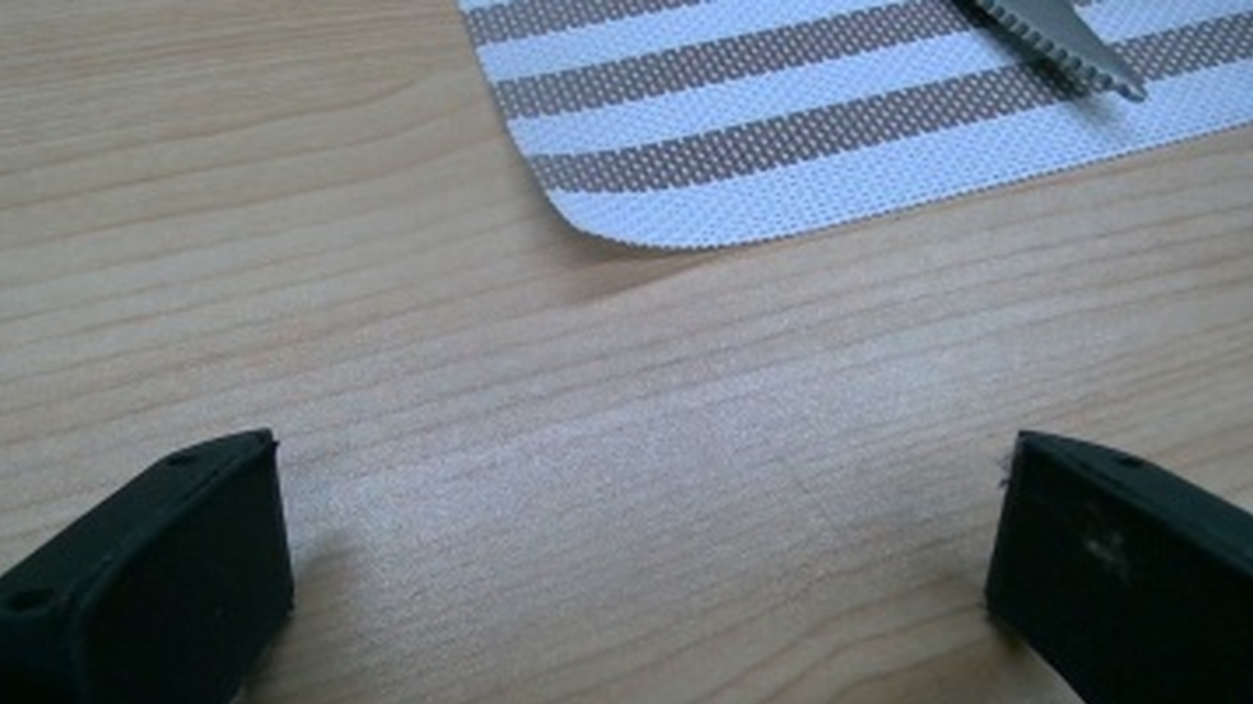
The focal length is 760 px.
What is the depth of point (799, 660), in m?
0.09
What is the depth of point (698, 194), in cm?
12.6
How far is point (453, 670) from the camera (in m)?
0.09
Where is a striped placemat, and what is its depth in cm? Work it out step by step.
Location: (726, 120)
Edge pixels: (509, 124), (1237, 124)
Apparent size = 1237 - 509 = 728 px
Physical size: about 13.3 cm
Distance = focal length * physical size / apparent size = 760 * 13.3 / 728 = 13.9 cm
